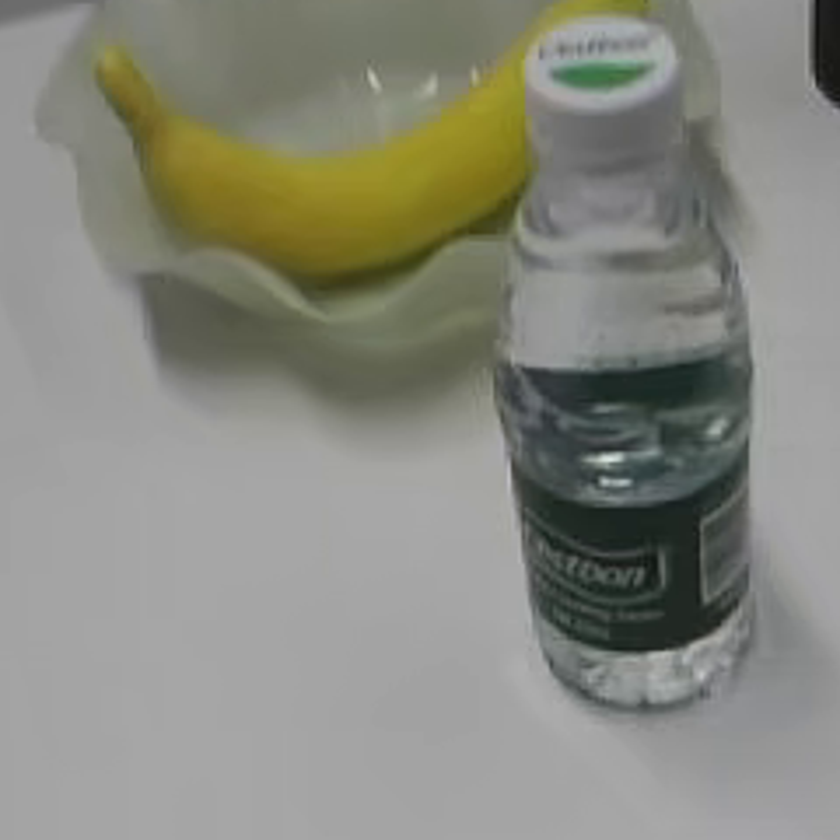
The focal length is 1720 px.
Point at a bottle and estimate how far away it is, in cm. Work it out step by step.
Location: (621, 369)
Opposite edges: (498, 364), (750, 364)
Span in pixels = 750 - 498 = 252 px
True span ~ 5.5 cm
Distance from the camera = focal length * true span / span in pixels = 1720 * 5.5 / 252 = 37.5 cm
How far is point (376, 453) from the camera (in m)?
0.51
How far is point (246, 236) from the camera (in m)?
0.52
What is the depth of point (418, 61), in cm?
61.7
